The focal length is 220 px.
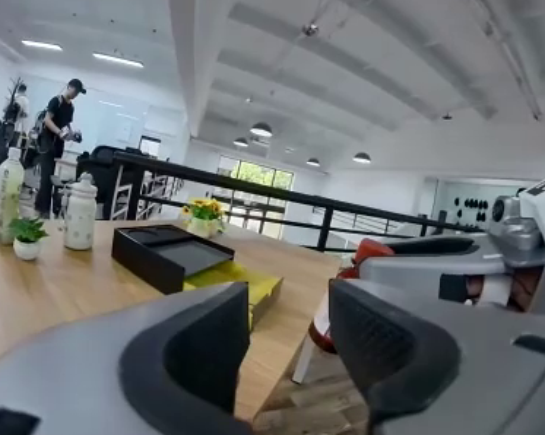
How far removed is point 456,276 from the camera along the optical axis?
116 millimetres

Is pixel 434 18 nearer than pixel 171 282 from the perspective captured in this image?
No

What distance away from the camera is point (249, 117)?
5658 mm

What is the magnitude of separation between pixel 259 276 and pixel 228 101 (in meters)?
6.004

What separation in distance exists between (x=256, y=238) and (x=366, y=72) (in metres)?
4.206

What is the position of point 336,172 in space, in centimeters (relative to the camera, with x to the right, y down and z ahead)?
(180.1, -122.3, 590.6)

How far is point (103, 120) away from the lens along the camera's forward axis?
407.0cm

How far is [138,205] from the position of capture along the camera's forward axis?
4.142 ft

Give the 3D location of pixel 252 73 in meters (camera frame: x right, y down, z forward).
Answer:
(-0.505, -3.191, 4.260)

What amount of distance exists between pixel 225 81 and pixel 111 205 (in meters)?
4.943

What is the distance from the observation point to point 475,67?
2285 mm

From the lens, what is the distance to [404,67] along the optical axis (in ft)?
10.077

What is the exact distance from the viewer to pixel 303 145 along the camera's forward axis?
575.1 cm

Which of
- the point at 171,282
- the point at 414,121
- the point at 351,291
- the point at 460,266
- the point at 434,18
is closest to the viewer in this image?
the point at 351,291

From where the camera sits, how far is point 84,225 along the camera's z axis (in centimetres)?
47.4

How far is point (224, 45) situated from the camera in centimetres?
358.8

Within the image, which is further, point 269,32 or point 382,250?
point 269,32

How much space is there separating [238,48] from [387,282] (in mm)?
4940

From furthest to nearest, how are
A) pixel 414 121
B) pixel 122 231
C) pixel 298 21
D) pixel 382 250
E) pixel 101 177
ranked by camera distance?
pixel 414 121
pixel 298 21
pixel 101 177
pixel 122 231
pixel 382 250

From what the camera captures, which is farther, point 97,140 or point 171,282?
point 97,140

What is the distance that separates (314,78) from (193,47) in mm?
3331

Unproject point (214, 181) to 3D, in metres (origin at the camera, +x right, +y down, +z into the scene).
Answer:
(-0.369, -0.218, 1.352)

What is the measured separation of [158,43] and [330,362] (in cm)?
603.0
